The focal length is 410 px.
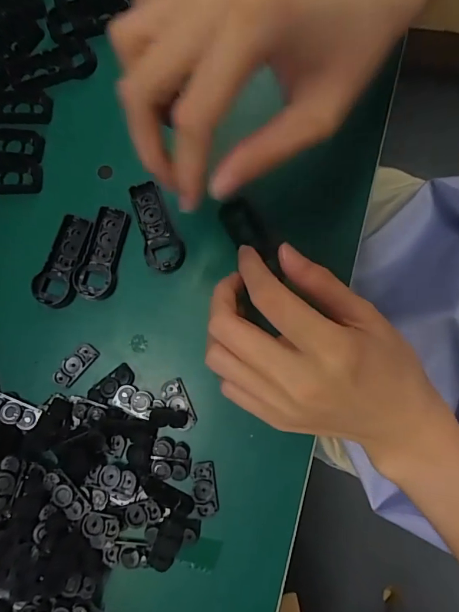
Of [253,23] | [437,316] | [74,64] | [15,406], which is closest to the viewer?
[253,23]

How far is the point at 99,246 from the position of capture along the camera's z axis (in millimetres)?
247

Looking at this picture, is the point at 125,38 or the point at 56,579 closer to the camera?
the point at 125,38

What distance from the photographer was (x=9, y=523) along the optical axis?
0.206 m

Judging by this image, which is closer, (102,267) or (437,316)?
(102,267)

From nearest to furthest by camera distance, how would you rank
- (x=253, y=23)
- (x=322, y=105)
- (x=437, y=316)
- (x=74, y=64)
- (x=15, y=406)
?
(x=253, y=23)
(x=322, y=105)
(x=15, y=406)
(x=74, y=64)
(x=437, y=316)

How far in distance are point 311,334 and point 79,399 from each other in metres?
0.139

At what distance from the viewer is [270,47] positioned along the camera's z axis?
0.139 meters

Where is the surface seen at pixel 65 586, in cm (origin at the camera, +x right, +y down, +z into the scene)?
(-8.2, 14.1, 20.3)

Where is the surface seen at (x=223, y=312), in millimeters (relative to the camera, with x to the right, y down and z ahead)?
(-3, 3, 185)

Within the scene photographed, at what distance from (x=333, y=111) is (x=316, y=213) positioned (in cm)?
9.2

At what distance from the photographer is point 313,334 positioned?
0.169 m

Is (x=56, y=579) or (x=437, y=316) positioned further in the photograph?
(x=437, y=316)

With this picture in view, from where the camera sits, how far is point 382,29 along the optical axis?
0.162 meters

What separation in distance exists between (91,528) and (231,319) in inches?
5.32

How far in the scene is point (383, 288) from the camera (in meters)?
0.382

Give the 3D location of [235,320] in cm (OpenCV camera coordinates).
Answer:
(0.3, 0.7, 18.4)

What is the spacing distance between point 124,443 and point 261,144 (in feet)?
0.553

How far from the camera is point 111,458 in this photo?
0.729ft

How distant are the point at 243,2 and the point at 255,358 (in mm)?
128

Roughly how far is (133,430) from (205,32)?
0.185 metres

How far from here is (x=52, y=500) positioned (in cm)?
20.9

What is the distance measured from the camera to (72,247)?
0.248 meters
